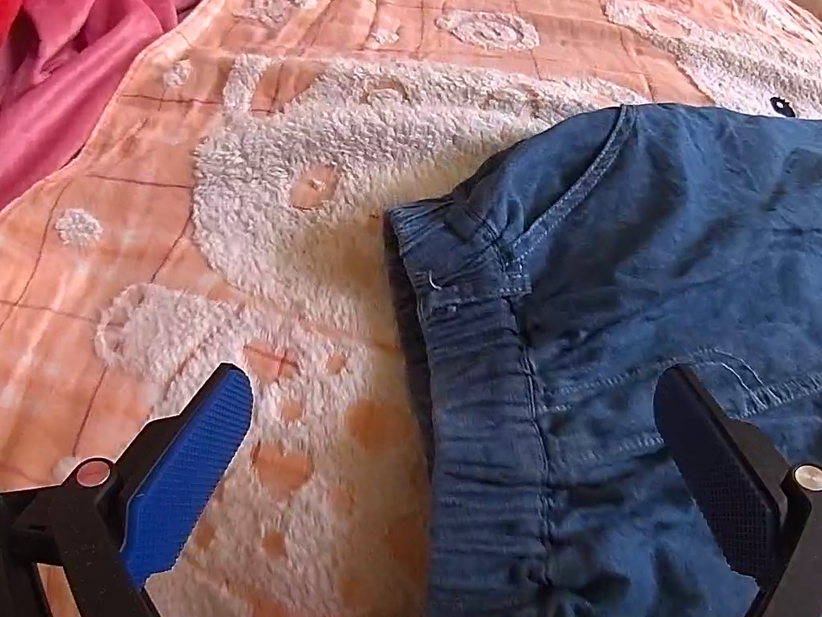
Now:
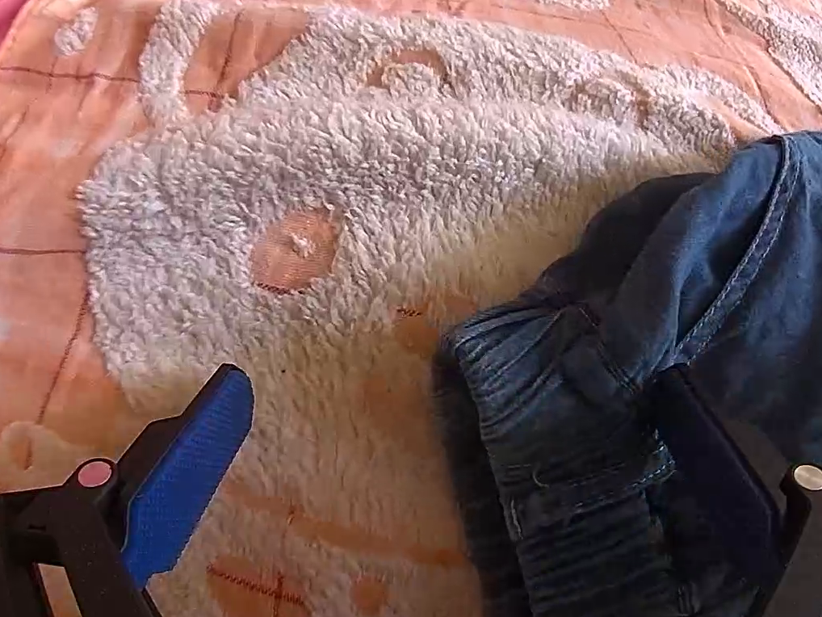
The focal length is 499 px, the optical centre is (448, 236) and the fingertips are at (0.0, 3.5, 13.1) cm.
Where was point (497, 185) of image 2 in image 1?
[429, 149]
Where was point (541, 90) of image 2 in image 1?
[465, 99]
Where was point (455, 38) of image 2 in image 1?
[411, 72]
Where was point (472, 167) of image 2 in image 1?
[413, 139]
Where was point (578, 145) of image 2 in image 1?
[480, 125]
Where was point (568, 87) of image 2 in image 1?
[482, 96]
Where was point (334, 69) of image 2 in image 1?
[340, 94]
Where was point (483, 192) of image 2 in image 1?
[421, 154]
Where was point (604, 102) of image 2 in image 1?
[506, 103]
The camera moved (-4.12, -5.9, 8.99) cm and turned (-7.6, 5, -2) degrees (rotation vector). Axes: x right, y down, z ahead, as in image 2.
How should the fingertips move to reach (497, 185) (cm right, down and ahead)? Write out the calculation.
Match in image 1: (429, 149)
Lens distortion: small
Corrected for the turn = (429, 149) rotated by (7.6, -5, 2) degrees = (388, 76)
Parallax in x = 388 - 497 = -109 px
Pixels from centre = 388 - 448 = -60 px
Depth = (focal length * move right - pixels from centre * move ahead) / parallax = (499 * (-4.12) - (-60) * 8.99) / (-109) = (-2055.88 - (-539.4)) / (-109) = -1516.48 / (-109) = 13.9 cm
Right of the camera = (x - centre x) * depth / focal length = (497 - 448) * 13.9 / 499 = 1.4 cm
Down from the camera = (y - centre y) * depth / focal length = (185 - 236) * 13.9 / 499 = -1.4 cm
Offset = (right, down, depth) - fingertips = (1.4, -1.4, 13.9) - (0.0, 3.5, 13.1) = (1.4, -4.9, 0.8) cm
Would closing now pinch that exact spot? no
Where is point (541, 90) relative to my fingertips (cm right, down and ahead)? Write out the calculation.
Match in image 1: (465, 99)
Lens distortion: small
Corrected for the turn = (465, 99) rotated by (7.6, -5, 2) degrees = (427, 25)
Parallax in x = 427 - 541 = -114 px
Pixels from centre = 427 - 448 = -21 px
Depth = (focal length * move right - pixels from centre * move ahead) / parallax = (499 * (-4.12) - (-21) * 8.99) / (-114) = (-2055.88 - (-188.79)) / (-114) = -1867.09 / (-114) = 16.4 cm
Right of the camera ≈ 3.2 cm
Down from the camera ≈ -5.0 cm
Offset = (right, down, depth) - fingertips = (3.2, -5.0, 16.4) - (0.0, 3.5, 13.1) = (3.2, -8.5, 3.3) cm
Would closing now pinch that exact spot? no
